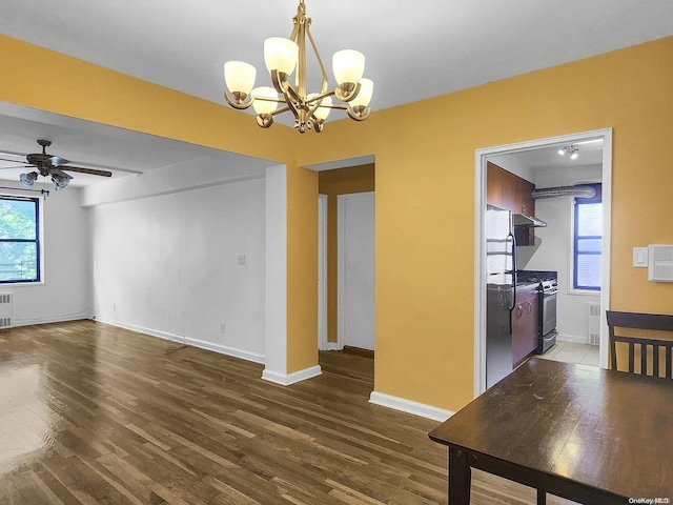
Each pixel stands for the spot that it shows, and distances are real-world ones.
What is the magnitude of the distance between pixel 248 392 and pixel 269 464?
51.7 inches

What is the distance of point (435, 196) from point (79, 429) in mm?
3273

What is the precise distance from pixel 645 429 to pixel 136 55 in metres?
3.11

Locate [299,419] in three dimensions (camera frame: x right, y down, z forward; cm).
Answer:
(-30, 133, 313)

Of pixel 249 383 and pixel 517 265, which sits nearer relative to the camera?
pixel 249 383

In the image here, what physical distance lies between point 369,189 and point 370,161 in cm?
130

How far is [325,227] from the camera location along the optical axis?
17.3 ft

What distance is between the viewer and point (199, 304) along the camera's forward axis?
5.47 meters

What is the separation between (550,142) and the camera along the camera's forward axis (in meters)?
2.61

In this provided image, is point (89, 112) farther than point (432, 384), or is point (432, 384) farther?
point (432, 384)

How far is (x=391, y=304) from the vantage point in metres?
3.38

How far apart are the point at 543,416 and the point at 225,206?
14.8ft

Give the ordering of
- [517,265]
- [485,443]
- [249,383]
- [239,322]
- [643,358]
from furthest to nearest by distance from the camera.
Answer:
1. [517,265]
2. [239,322]
3. [249,383]
4. [643,358]
5. [485,443]

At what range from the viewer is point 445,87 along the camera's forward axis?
116 inches

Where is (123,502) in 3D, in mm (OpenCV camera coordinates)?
(-1137, 1334, 2090)

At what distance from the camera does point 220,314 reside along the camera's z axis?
5.19 meters

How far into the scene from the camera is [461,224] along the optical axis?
2988 mm

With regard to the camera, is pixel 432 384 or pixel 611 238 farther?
pixel 432 384

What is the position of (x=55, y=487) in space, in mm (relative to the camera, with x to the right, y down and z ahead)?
(-1608, 1343, 2236)

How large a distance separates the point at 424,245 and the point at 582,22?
171 centimetres

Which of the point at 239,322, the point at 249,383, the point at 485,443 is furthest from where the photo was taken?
the point at 239,322

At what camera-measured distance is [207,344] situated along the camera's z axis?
5344mm

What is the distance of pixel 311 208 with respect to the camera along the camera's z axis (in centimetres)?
421
